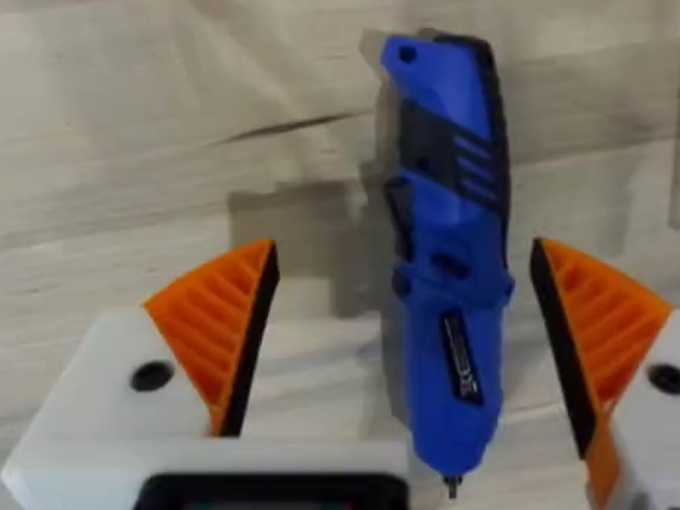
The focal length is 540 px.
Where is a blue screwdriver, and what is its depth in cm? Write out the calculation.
Location: (448, 185)
Edge pixels: (395, 267), (505, 263)
Span in pixels = sqrt((505 - 395)**2 + (267 - 263)**2) = 110 px
Actual span ~ 4.8 cm
Depth = focal length * actual span / span in pixels = 540 * 4.8 / 110 = 23.6 cm
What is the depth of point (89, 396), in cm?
14.4
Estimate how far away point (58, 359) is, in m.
0.259
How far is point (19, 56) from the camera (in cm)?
21.6
